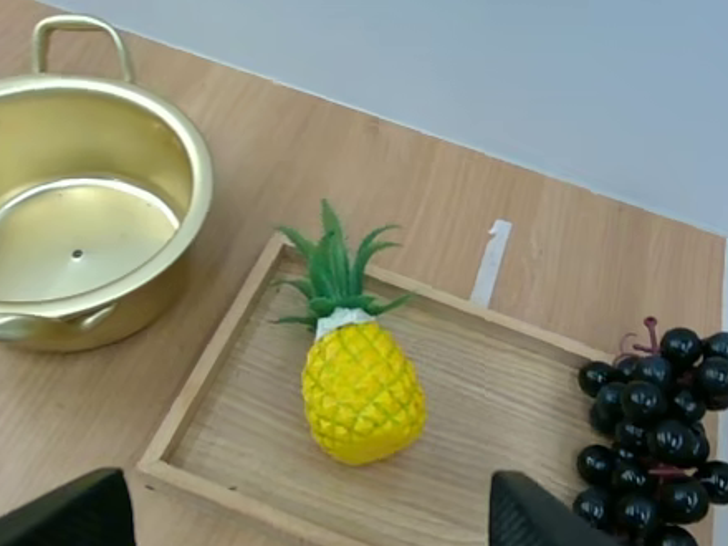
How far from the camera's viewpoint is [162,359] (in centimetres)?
36.0

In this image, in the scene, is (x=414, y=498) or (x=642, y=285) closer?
(x=414, y=498)

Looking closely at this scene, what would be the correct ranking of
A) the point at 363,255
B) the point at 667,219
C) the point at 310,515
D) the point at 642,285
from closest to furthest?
the point at 310,515 < the point at 363,255 < the point at 642,285 < the point at 667,219

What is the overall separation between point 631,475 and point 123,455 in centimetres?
25.4

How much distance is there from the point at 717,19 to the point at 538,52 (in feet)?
0.327

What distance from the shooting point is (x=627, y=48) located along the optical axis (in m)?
0.386

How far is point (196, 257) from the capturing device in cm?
40.2

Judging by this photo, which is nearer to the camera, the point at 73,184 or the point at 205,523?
the point at 205,523

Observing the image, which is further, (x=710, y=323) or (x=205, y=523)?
(x=710, y=323)

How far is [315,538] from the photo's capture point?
0.290 meters

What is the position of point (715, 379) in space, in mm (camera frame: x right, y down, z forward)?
(169, 51, 300)

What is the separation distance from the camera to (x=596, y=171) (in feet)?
1.515

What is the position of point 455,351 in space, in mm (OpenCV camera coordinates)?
(54, 46, 372)

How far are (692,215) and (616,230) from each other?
0.200 feet

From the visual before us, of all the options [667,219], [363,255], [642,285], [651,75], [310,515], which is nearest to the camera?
[310,515]

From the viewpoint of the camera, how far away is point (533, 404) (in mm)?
358

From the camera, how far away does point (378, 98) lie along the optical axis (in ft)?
1.579

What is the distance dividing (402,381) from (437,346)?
7.9 cm

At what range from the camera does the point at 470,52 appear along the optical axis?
1.394 ft

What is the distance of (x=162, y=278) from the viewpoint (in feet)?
1.125

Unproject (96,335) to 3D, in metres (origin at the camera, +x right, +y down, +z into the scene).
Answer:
(-0.139, 0.033, 0.337)

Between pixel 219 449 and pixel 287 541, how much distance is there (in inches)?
2.28

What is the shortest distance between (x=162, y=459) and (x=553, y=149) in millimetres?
330
